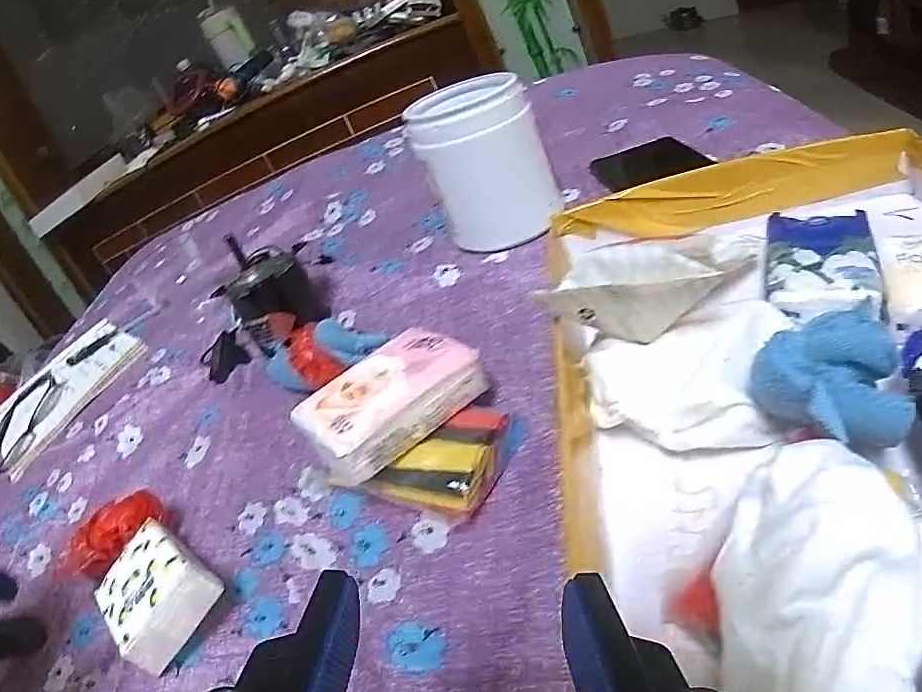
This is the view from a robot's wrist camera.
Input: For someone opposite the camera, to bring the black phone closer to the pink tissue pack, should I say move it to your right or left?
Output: right
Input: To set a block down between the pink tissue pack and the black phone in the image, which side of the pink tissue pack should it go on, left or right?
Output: right
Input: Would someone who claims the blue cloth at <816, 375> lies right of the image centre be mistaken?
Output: no
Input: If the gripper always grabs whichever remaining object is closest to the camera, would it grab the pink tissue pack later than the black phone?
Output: no
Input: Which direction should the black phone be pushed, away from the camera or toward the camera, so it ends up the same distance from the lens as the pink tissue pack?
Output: toward the camera
